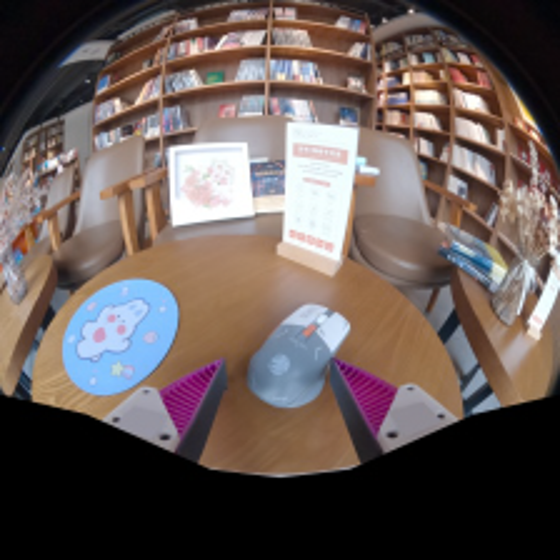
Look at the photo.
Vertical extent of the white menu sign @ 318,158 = 206 millimeters
